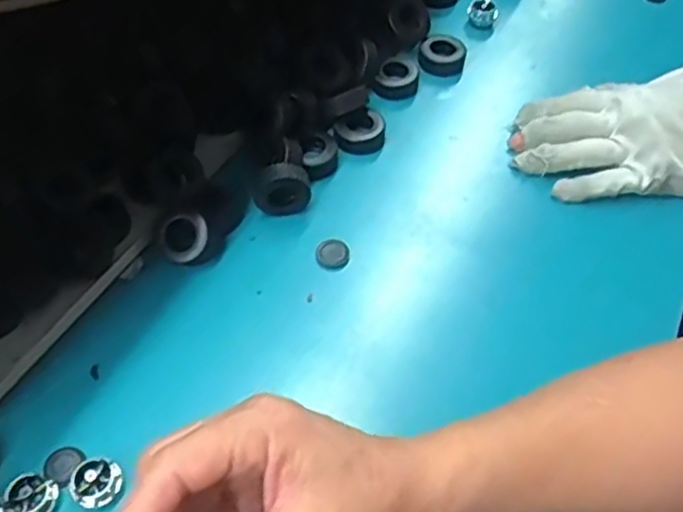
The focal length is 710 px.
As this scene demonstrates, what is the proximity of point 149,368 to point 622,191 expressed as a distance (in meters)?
0.343

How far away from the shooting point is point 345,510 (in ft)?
0.873

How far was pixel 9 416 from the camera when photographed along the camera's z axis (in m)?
0.402

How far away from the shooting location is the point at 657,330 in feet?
1.567

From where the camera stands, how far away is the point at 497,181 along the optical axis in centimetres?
52.6

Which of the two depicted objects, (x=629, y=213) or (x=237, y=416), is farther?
(x=629, y=213)

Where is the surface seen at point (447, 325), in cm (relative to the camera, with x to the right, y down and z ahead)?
(6.5, 4.3, 44.0)

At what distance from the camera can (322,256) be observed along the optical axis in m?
0.470

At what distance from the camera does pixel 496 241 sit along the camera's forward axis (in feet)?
1.600

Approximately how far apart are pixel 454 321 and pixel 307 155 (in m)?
0.168

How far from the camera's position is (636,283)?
1.604ft

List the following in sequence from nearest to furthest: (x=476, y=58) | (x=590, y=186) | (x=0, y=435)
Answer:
(x=0, y=435) → (x=590, y=186) → (x=476, y=58)

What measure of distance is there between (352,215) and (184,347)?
0.149 m

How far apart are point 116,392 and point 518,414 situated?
233 mm

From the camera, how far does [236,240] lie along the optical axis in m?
0.486

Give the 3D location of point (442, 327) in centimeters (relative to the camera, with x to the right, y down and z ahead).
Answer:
(6.2, 4.4, 43.8)

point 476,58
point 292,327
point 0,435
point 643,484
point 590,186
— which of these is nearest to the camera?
point 643,484

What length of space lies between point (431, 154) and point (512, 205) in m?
0.082

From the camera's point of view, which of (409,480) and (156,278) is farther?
(156,278)

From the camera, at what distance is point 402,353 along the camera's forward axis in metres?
0.427

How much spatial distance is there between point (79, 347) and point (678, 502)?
0.337m

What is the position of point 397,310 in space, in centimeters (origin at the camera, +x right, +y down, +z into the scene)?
(3.5, 3.4, 44.4)

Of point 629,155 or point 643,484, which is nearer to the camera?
point 643,484
